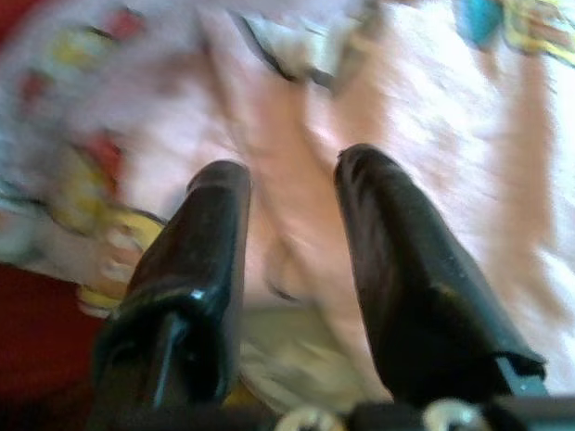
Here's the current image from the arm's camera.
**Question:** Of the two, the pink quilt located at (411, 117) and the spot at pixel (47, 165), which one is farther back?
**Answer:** The spot at pixel (47, 165) is the farther one.

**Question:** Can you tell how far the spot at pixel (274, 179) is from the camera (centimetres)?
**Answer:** Roughly 22.9 cm.

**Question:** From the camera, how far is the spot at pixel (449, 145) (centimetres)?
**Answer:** About 22.2 cm from the camera.

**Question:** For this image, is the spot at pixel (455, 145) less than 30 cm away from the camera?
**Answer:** yes

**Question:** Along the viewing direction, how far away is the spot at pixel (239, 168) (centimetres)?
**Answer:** I'd estimate 9.9 cm.

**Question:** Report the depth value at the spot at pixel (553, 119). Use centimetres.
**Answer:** Close to 22.6 cm.

